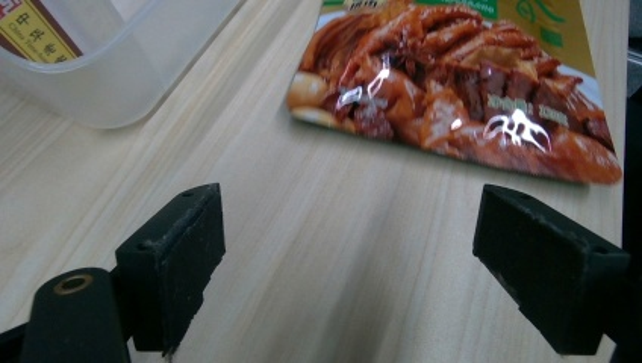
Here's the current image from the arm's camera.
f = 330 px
am i right that the pouch at (453, 82) is further from camera than the surface at (610, 333)
Answer yes or no.
Answer:
yes
distance camera the box at (34, 29)
Answer in cm.
Answer:
13.1
Camera-to-surface at (468, 129) range in cm?
Answer:
15.7
Give me the depth of the surface at (465, 253). Answer in cm.
Answer:
14.5
Need depth of the surface at (159, 46) from the camera. Answer in cm.
Answer:
14.0
Compute the depth of the surface at (274, 331) in camera coordinates. Answer in cm.
Answer:
12.8
Which is closer to where the photo was taken from, the surface at (430, 282) or the surface at (135, 325)?
Answer:
surface at (135, 325)
